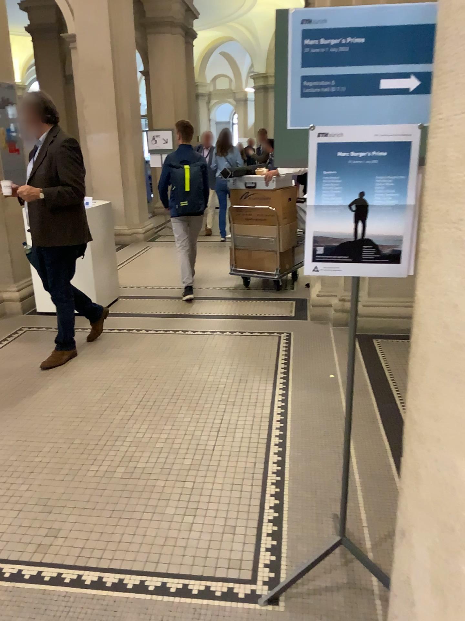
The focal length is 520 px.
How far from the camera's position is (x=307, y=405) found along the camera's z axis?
3059mm

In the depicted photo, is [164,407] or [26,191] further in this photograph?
[26,191]

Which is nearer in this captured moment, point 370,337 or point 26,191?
point 26,191

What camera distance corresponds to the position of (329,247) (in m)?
1.51

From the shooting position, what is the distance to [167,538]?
2.04 metres

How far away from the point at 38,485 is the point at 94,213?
9.59ft

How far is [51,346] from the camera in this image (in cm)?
412

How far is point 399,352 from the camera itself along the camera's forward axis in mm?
3873

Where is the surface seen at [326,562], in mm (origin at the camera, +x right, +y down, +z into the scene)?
(345, 938, 1904)

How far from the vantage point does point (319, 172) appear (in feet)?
4.75

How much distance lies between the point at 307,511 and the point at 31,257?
262cm

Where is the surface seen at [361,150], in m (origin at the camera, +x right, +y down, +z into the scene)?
(0.35, -0.44, 1.42)

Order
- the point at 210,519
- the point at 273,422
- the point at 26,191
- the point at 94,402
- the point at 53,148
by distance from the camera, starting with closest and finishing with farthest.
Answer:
the point at 210,519 < the point at 273,422 < the point at 94,402 < the point at 53,148 < the point at 26,191

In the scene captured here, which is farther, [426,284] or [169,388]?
[169,388]

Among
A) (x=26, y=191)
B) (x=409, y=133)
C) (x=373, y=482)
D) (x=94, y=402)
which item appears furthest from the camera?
(x=26, y=191)

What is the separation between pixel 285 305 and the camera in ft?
15.8

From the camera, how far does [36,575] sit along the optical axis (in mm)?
1881

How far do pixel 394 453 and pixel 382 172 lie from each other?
5.32 ft

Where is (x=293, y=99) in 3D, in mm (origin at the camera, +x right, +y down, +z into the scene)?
(163, -572, 1410)

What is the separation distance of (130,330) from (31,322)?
105cm

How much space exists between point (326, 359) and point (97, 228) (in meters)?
2.45

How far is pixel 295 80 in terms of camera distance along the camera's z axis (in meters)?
1.40

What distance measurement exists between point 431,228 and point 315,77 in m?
0.79
